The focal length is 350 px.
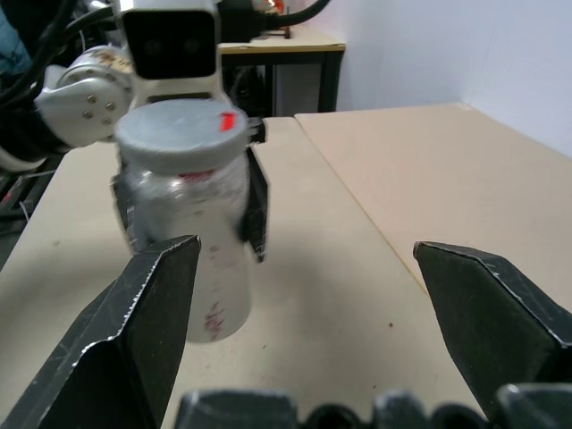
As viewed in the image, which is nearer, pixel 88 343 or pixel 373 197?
pixel 88 343

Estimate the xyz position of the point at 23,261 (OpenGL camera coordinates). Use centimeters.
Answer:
(-26.4, -4.8, -36.1)

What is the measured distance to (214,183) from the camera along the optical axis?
127 mm

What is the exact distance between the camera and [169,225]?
0.133m

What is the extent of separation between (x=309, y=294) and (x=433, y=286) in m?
0.245

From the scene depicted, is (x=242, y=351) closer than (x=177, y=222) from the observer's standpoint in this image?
No

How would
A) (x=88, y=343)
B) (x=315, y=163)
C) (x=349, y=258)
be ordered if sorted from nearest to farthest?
(x=88, y=343), (x=349, y=258), (x=315, y=163)

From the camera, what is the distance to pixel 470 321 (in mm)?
78

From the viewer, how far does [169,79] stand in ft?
0.566

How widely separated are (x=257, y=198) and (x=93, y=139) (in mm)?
155

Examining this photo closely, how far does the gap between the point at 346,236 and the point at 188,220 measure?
302 millimetres

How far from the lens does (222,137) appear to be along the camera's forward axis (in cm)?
12.6

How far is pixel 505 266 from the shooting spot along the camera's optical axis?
0.238 feet

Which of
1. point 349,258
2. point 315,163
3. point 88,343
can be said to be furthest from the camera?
point 315,163

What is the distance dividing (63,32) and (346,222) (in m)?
0.333

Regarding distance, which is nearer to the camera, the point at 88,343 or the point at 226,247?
the point at 88,343

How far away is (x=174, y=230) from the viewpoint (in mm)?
134

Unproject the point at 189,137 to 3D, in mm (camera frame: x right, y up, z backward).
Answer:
(-32, 27, -125)

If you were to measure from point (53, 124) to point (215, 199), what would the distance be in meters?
0.171

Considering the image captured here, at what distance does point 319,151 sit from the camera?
60.1cm

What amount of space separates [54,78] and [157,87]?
99mm

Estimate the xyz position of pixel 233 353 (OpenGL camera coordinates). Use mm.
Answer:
(-36, -109, -277)

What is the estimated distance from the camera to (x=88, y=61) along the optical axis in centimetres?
21.9
